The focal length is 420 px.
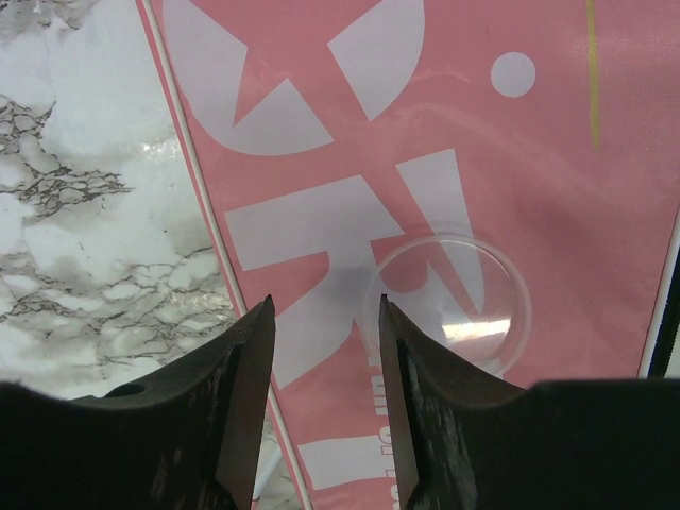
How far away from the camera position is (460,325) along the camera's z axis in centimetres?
17.4

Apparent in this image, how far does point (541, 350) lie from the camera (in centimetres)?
17.4

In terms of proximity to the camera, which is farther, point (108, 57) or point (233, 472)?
point (108, 57)

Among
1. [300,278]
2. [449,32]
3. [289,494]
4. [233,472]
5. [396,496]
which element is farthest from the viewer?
[289,494]

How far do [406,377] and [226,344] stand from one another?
0.045 metres

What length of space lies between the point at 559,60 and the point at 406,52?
5.3 cm

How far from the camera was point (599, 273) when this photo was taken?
0.161 m

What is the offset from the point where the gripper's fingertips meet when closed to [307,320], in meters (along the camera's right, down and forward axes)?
(-0.010, 0.009, 0.038)

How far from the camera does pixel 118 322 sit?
0.248m

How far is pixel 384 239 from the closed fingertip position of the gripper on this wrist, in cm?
4.1

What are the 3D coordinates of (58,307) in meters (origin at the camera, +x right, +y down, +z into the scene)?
(-0.173, 0.031, 0.251)

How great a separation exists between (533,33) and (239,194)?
127mm

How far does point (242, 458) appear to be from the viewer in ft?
0.338

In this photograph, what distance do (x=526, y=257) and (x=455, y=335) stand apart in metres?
0.043

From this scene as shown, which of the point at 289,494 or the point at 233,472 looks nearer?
the point at 233,472

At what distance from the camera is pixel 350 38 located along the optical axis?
155 millimetres

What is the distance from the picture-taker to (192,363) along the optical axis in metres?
0.092

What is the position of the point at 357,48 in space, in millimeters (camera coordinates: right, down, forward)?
(5, -78, 155)

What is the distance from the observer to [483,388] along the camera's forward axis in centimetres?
7.5

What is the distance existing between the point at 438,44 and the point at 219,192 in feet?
0.347

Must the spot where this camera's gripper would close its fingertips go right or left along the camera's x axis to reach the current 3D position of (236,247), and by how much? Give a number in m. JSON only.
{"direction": "left", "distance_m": 0.041}

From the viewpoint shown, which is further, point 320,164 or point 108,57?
point 108,57

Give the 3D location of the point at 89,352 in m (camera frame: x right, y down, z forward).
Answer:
(-0.157, 0.059, 0.256)

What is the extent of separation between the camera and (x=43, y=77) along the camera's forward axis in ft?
0.703

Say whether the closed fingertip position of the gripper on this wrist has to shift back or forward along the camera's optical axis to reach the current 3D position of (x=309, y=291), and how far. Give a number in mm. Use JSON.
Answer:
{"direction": "forward", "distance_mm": 34}

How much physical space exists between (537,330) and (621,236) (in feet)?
0.158

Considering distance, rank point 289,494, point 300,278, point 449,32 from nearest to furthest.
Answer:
point 449,32 → point 300,278 → point 289,494
